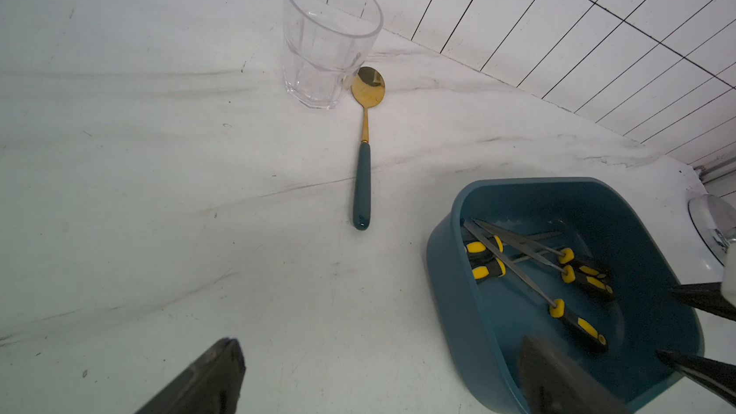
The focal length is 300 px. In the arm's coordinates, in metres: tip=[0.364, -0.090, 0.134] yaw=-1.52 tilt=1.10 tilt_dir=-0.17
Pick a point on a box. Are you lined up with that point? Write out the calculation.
Box: pixel (451, 303)
Where the gripper would land if lowered vertically: (296, 369)
Error right in the image ≈ 0.101 m
Error up in the image ≈ 0.040 m
Image right, in the arm's axes = (cos(yaw), sin(yaw)) = (cos(-1.52), sin(-1.52)) = (0.051, -0.999)
Image up, in the arm's axes = (-sin(yaw), cos(yaw)) = (0.999, 0.051)
Move = error right × image right + error up × image up = 0.101 × (0.051, -0.999) + 0.040 × (0.999, 0.051) = (0.045, -0.099) m
Target = tip + move = (0.364, -0.090) + (0.045, -0.099) = (0.409, -0.189) m
Distance to move = √(0.045² + (-0.099)²) = 0.109 m
Lined up (within 0.02 m)? 0.109 ≥ 0.02, so no
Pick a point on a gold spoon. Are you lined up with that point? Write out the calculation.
Gold spoon: pixel (362, 154)
Where the gripper would land if lowered vertically: (296, 369)
Error right in the image ≈ 0.037 m
Error up in the image ≈ 0.166 m
Image right, in the arm's axes = (cos(yaw), sin(yaw)) = (cos(-1.52), sin(-1.52)) = (0.051, -0.999)
Image up, in the arm's axes = (-sin(yaw), cos(yaw)) = (0.999, 0.051)
Move = error right × image right + error up × image up = 0.037 × (0.051, -0.999) + 0.166 × (0.999, 0.051) = (0.168, -0.028) m
Target = tip + move = (0.364, -0.090) + (0.168, -0.028) = (0.532, -0.118) m
Distance to move = √(0.168² + (-0.028)²) = 0.170 m
Lined up (within 0.02 m)? 0.170 ≥ 0.02, so no
